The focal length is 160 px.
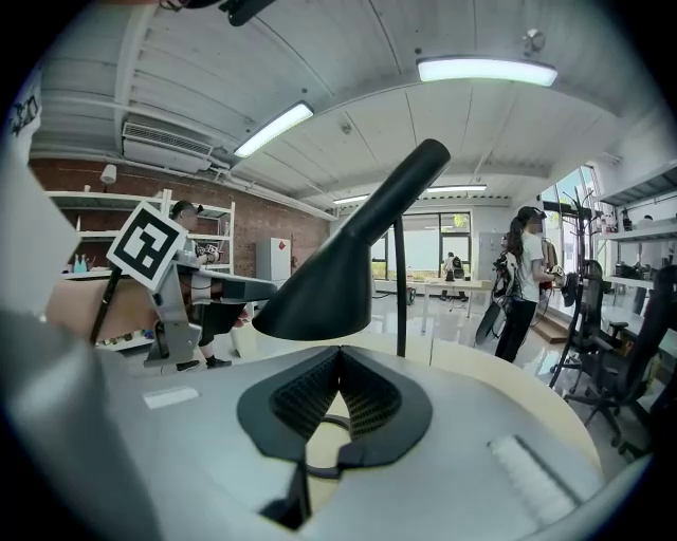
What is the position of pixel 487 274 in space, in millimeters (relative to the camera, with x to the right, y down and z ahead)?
(3536, 132, 3069)

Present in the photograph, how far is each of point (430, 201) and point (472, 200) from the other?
44.35 inches

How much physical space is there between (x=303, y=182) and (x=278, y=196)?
1.993ft

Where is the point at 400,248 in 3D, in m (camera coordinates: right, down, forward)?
(0.077, -0.026, 0.199)

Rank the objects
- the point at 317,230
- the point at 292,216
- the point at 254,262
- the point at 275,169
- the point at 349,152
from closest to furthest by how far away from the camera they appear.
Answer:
the point at 349,152 < the point at 275,169 < the point at 254,262 < the point at 292,216 < the point at 317,230

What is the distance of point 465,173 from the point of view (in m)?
2.064

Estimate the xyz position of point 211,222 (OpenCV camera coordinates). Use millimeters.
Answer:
(-2202, -787, 2209)

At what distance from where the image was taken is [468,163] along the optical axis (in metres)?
1.996

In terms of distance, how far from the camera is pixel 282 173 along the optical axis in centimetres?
275.4

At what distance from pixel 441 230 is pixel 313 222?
12.102 feet

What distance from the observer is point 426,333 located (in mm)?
2118

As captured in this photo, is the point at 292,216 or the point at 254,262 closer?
the point at 254,262

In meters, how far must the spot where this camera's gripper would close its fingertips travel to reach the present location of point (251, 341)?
1.862

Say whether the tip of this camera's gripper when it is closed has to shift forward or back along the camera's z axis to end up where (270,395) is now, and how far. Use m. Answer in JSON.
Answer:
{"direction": "back", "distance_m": 0.042}

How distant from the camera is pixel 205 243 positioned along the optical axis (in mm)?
2142

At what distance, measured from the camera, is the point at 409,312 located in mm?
3020

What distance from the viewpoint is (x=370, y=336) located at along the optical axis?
2.368 feet

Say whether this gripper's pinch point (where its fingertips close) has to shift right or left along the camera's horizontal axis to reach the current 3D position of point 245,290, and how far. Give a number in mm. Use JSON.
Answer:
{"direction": "left", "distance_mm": 97}

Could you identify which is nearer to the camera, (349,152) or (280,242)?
(349,152)

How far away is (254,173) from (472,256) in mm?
5355

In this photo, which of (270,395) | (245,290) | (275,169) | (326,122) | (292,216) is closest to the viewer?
(270,395)

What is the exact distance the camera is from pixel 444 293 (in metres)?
3.819

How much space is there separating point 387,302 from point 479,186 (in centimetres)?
308.1

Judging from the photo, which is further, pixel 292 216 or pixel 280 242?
pixel 292 216

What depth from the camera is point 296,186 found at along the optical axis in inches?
132.29

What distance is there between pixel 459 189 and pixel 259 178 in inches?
151.61

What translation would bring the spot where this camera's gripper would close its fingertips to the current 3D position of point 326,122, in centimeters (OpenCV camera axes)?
(-17.4, -185.8, 143.8)
